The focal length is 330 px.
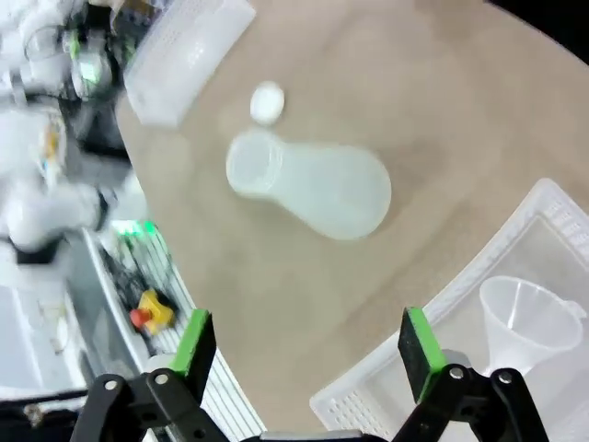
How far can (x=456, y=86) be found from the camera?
307 mm

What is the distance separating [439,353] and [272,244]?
1.084ft

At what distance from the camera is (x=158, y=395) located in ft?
0.30

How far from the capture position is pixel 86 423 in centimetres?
7.4

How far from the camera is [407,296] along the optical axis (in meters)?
0.32

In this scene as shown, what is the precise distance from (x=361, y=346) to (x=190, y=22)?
0.70 metres

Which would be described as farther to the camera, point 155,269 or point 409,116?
point 155,269

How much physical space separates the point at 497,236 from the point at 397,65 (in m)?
0.24

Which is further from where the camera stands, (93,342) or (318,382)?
(93,342)

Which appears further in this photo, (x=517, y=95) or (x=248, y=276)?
(x=248, y=276)

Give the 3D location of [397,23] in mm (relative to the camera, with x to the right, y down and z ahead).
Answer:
(125, -252, 349)

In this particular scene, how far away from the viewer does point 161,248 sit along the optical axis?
2.658ft

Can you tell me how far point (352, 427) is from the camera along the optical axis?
28.3 cm

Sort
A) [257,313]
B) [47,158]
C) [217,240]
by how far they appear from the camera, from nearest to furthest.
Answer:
[257,313], [217,240], [47,158]

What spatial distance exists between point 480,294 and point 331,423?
188mm

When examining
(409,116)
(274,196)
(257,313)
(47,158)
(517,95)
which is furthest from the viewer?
(47,158)

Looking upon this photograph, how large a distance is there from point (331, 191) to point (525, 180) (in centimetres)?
19.0

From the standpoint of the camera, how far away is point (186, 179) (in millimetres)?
551

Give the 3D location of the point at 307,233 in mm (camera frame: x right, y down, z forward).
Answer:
(13, 9, 400)

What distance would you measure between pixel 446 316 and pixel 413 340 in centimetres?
20.5

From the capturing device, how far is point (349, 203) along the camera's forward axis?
0.30 metres

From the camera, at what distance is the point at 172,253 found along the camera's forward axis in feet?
1.82

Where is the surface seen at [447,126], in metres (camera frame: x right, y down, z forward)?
(0.157, -0.103, 0.312)
